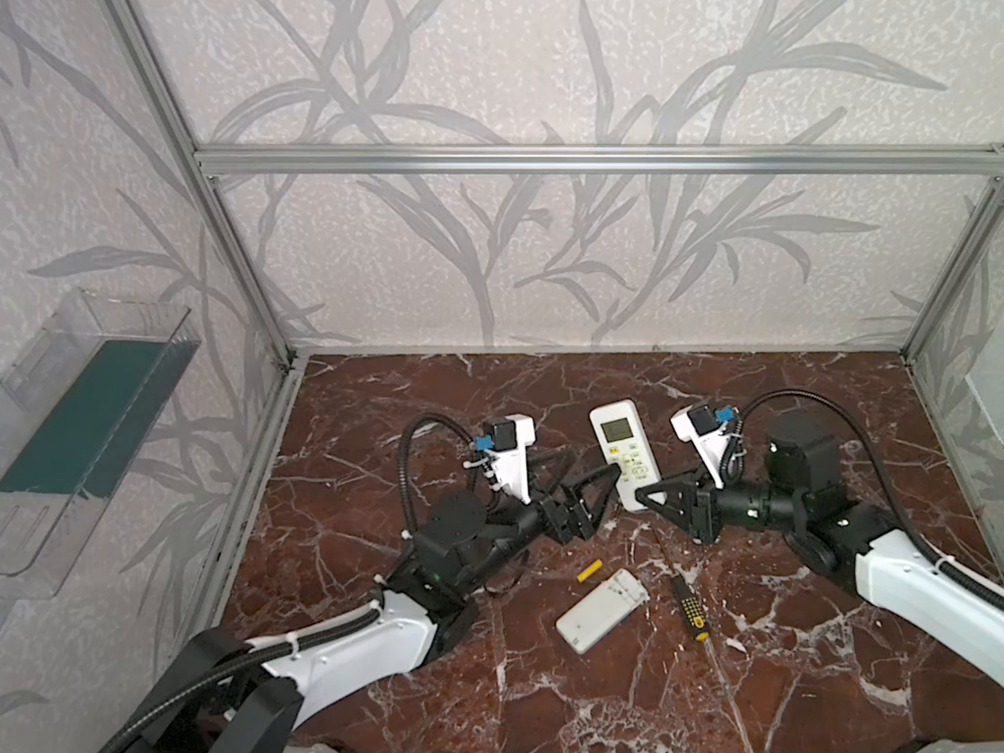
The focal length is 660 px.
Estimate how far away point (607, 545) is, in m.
0.994
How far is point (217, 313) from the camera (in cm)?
108.2
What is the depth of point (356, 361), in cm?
126.5
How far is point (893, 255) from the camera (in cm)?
113.7
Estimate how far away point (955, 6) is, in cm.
84.2
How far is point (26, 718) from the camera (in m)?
0.703
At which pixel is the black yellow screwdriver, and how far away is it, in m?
(696, 615), 0.896 m
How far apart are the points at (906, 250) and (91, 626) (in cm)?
131.8
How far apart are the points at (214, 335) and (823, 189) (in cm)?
100.4
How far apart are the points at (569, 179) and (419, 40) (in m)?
0.284
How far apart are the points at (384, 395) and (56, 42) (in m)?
0.639
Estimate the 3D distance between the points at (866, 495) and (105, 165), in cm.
116.0
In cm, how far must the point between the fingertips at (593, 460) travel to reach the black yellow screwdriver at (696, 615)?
28.8
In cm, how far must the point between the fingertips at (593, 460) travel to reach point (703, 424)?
13.9
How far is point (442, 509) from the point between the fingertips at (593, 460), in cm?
21.0
